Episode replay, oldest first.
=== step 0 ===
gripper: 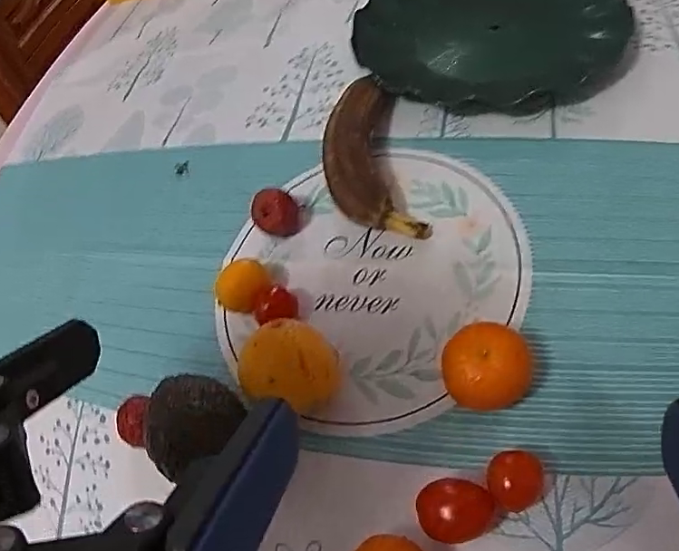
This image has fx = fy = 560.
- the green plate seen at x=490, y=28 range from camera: 43 cm
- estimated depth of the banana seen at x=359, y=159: 36 cm
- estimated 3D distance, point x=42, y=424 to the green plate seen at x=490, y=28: 48 cm
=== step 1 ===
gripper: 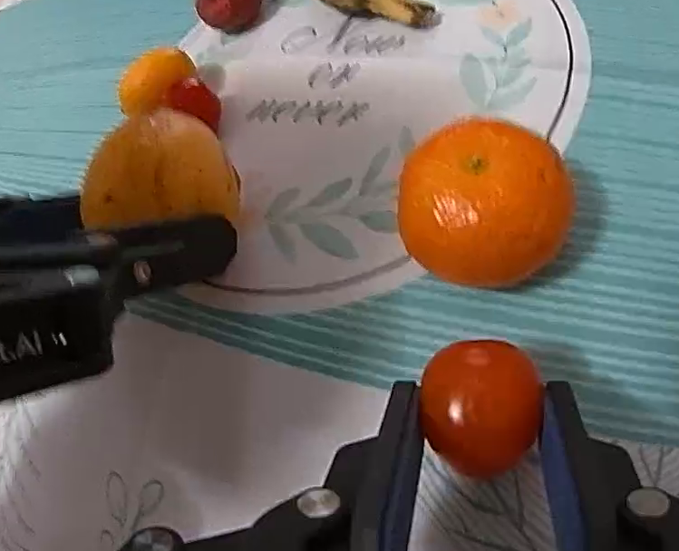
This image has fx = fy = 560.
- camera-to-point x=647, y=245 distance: 14 cm
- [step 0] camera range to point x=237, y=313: 35 cm
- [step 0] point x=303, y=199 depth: 39 cm
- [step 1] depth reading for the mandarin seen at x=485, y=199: 12 cm
